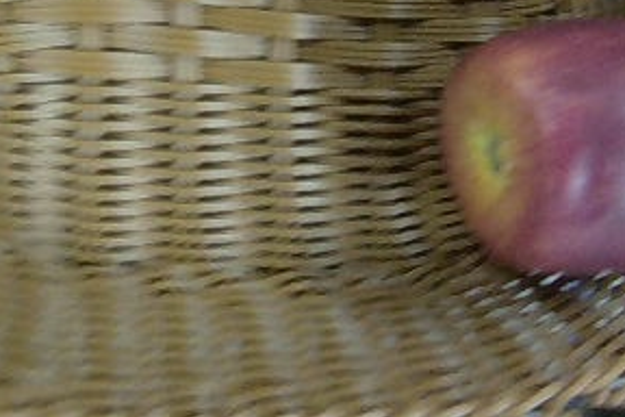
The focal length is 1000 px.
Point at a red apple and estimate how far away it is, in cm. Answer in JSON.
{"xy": [593, 148], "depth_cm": 28.1}
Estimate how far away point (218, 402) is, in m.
0.29
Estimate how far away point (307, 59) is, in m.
0.33
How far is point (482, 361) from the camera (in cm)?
31.4
